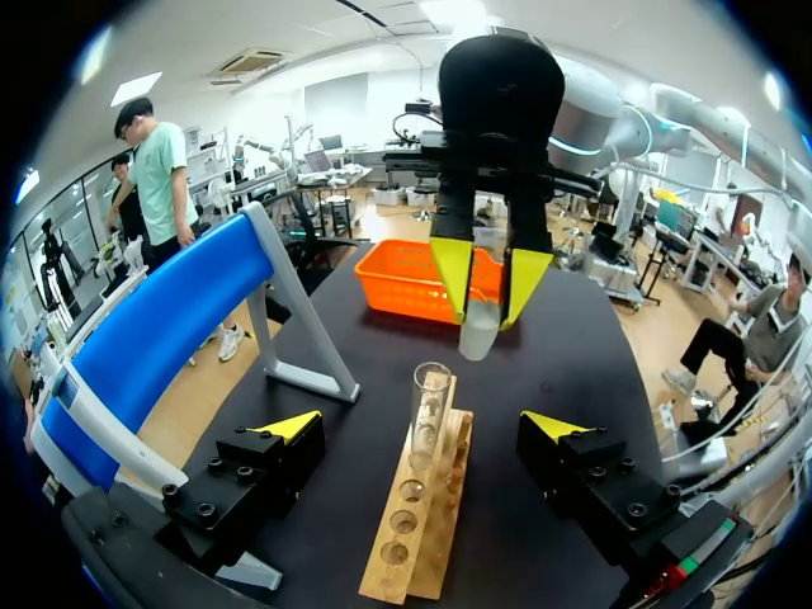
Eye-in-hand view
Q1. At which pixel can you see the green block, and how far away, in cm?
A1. green block not found

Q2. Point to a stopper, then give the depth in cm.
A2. (x=476, y=331), 12 centimeters

